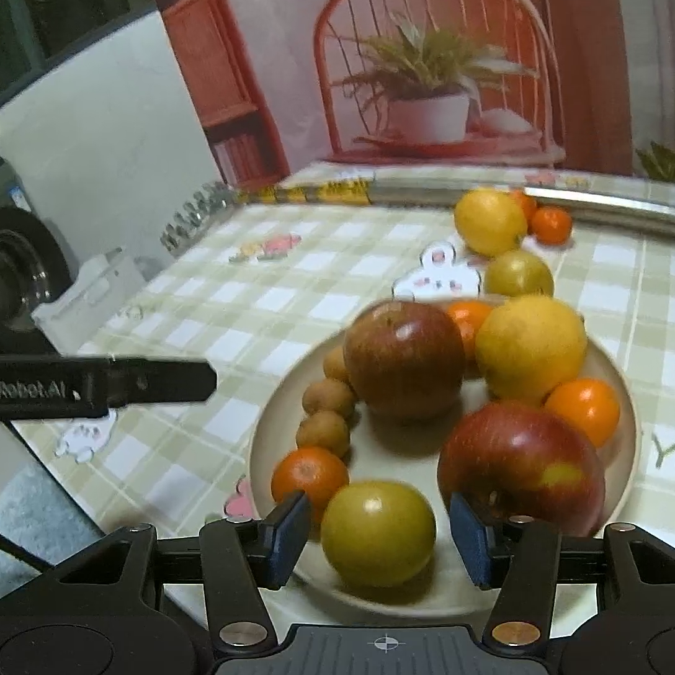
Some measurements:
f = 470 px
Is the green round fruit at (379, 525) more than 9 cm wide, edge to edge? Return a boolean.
False
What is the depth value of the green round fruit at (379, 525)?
Around 151 mm.
